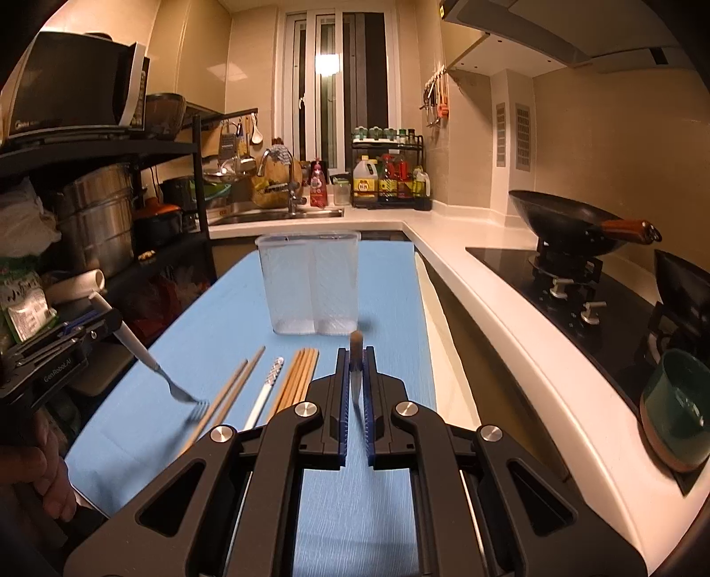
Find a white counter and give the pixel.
x=488, y=302

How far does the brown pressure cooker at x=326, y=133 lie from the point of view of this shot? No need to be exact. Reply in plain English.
I don't see a brown pressure cooker.

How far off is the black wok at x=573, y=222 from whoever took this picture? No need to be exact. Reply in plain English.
Somewhere near 37 cm.

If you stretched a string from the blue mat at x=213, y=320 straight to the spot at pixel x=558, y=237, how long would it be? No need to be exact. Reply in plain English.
Looks like 70 cm.

